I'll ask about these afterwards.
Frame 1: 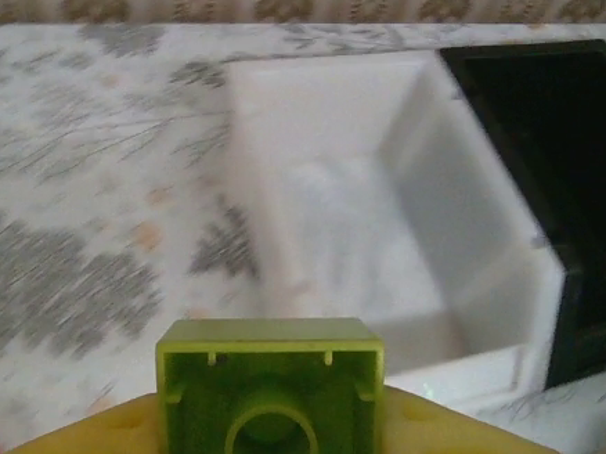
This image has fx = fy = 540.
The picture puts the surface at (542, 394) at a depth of 29.8 cm.
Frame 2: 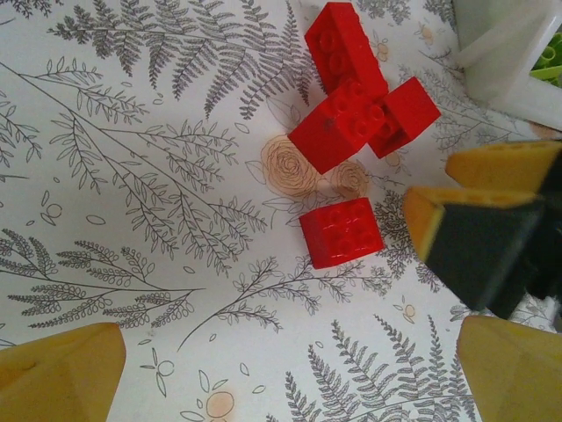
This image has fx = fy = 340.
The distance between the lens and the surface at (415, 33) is 28.6 cm.
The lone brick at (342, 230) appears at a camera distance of 18.2 cm.
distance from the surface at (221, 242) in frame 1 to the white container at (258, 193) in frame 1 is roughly 6.9 cm
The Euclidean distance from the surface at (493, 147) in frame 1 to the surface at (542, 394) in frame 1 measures 13.6 cm.
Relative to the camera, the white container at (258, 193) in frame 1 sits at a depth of 24.2 cm.
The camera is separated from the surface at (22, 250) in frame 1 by 27.3 cm.
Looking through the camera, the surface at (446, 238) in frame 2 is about 16.3 cm away.
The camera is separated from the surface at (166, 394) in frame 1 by 7.6 cm.
